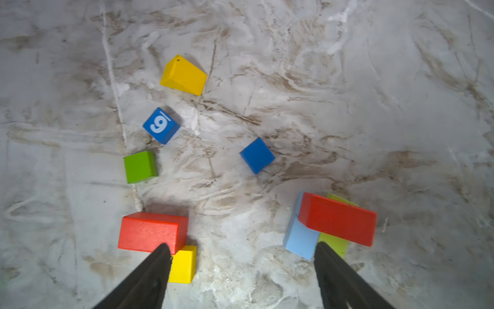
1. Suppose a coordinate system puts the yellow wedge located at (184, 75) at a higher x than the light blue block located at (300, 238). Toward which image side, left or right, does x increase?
left
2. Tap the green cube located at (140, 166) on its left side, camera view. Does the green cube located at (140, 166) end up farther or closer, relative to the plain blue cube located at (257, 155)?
closer
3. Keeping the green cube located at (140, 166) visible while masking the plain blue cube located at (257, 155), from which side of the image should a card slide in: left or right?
right
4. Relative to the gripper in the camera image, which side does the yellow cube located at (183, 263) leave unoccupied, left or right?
right
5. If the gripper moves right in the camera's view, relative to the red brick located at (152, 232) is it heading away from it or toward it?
away from it
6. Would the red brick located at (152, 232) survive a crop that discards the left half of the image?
no
